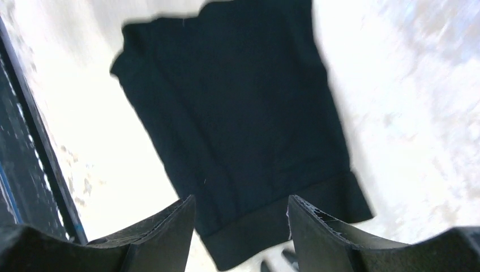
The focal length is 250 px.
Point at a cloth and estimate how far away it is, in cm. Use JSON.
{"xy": [221, 73], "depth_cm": 22.8}
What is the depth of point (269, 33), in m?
0.21
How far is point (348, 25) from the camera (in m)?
0.21
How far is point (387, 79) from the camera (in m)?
0.20
